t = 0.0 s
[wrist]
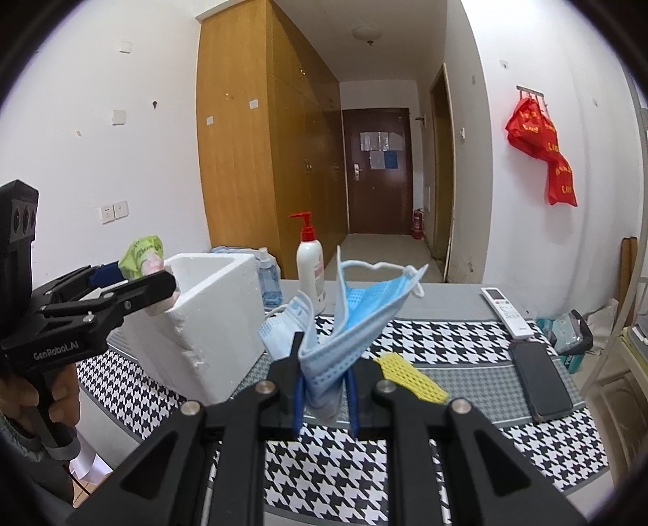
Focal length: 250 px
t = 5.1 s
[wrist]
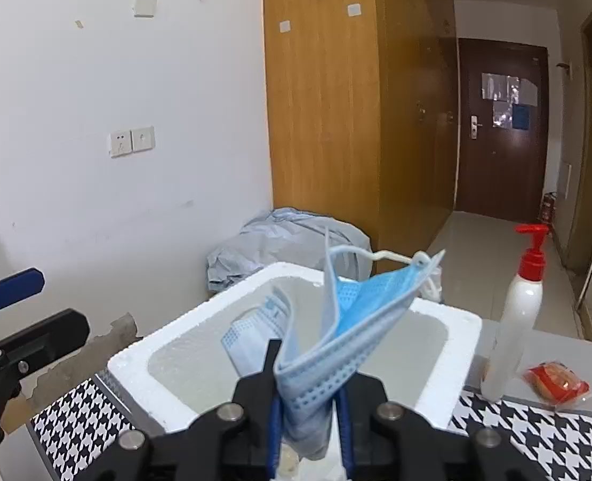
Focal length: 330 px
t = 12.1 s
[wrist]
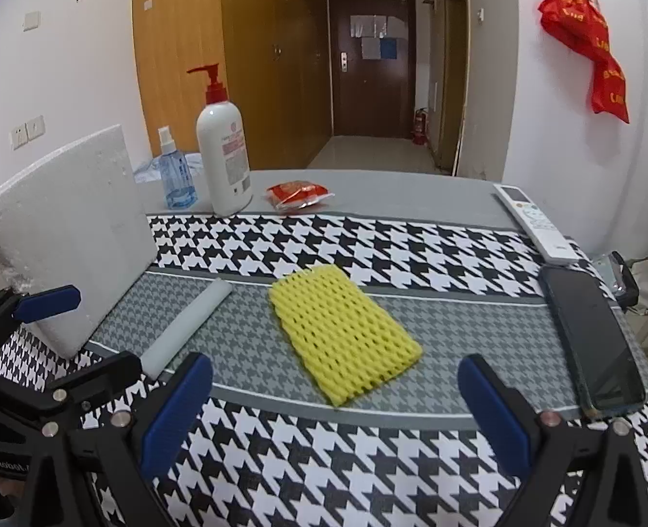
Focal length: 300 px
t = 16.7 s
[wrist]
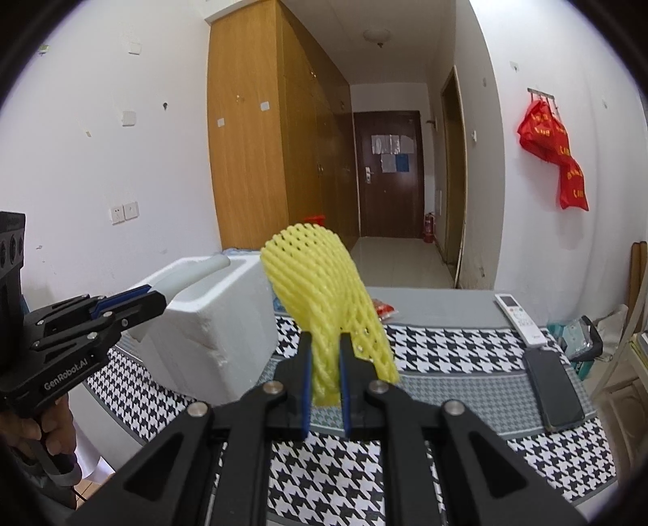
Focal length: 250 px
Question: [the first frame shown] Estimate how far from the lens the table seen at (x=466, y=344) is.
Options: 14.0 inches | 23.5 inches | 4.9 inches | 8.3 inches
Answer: 14.0 inches

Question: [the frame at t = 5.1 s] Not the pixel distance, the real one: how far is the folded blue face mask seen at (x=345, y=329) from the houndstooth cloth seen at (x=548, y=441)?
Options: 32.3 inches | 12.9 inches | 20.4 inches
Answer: 12.9 inches

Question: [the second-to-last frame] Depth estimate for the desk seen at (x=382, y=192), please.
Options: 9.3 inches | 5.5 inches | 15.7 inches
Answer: 15.7 inches

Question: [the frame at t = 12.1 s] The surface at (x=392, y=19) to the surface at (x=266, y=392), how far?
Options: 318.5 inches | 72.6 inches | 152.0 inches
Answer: 152.0 inches

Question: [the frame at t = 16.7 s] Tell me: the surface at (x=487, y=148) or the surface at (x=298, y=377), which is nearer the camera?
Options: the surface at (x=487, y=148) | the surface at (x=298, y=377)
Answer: the surface at (x=298, y=377)

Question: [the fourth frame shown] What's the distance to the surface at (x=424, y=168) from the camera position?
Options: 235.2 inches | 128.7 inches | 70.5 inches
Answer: 128.7 inches

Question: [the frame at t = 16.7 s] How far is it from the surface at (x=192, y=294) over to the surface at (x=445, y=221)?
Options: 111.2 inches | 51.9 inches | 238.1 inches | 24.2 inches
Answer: 111.2 inches

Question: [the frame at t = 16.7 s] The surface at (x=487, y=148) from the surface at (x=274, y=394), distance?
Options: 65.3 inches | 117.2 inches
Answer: 65.3 inches

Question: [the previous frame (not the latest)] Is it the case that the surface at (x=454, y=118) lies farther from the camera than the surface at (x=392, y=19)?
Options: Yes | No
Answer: No

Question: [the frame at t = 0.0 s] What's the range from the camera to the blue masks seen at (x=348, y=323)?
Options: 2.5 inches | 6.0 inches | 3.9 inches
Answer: 3.9 inches

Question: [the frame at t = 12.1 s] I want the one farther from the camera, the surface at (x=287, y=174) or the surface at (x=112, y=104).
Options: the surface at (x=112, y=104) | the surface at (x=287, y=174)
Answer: the surface at (x=112, y=104)

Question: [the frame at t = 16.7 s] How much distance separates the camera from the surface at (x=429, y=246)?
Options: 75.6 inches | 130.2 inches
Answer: 130.2 inches

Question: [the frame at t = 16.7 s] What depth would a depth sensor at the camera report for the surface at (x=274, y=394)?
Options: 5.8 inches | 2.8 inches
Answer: 2.8 inches

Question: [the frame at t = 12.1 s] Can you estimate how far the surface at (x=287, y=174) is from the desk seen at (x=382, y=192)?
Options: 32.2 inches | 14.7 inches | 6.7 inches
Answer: 6.7 inches

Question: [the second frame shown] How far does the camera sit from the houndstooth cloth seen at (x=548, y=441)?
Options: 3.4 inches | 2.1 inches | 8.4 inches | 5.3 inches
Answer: 8.4 inches

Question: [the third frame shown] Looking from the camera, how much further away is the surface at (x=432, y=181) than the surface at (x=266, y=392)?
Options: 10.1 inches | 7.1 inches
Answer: 10.1 inches

